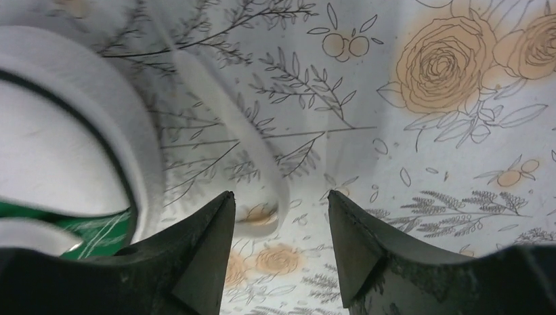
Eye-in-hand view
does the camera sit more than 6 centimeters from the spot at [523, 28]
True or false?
true
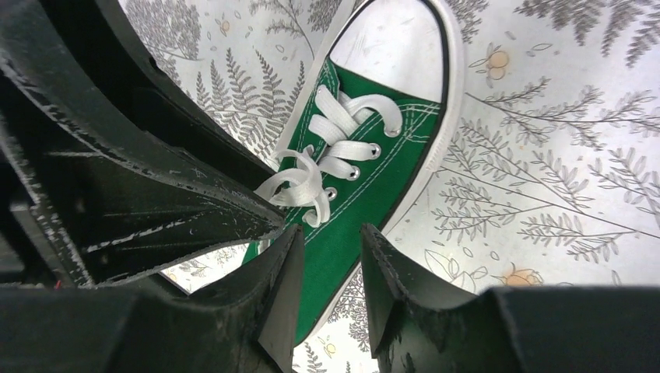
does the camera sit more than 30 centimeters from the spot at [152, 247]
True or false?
false
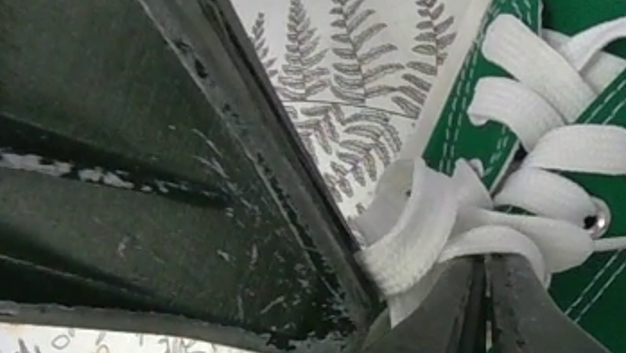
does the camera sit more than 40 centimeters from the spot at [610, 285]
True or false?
false
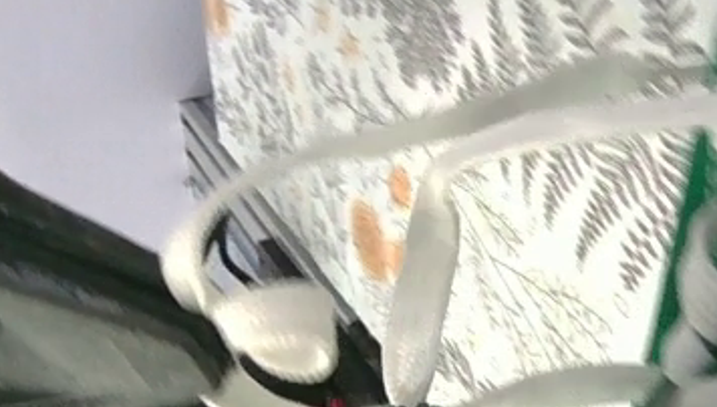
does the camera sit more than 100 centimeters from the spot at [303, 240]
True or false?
false
